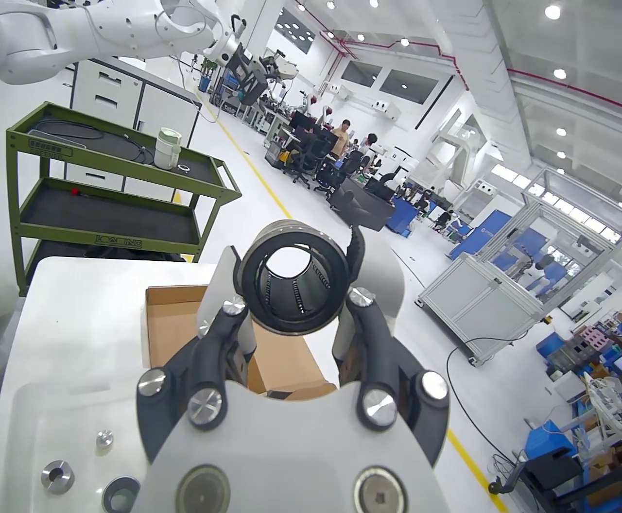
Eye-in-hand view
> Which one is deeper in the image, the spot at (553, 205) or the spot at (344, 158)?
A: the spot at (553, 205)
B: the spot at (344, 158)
B
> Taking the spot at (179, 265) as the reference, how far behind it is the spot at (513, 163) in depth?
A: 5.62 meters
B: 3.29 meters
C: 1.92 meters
A
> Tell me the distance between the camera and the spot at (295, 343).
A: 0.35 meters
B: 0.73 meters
B
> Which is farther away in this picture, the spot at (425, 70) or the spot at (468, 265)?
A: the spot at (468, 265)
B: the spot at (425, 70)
B
